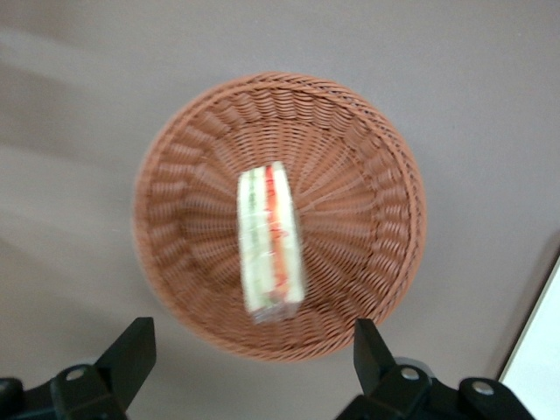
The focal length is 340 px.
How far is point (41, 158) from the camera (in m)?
0.39
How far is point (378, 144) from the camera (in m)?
0.33
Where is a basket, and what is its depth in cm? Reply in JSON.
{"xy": [351, 166], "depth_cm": 37.4}
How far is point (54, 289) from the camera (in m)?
0.42
